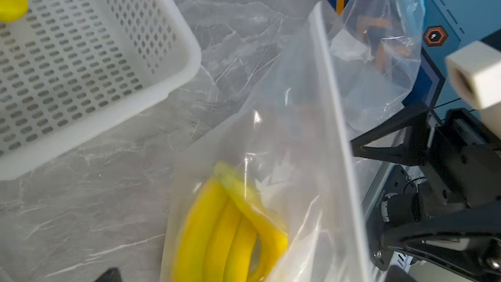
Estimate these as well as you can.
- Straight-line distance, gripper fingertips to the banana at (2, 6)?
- 13.8 inches
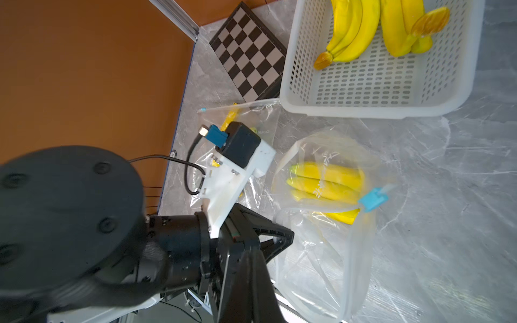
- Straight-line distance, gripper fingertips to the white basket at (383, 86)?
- 16.6 inches
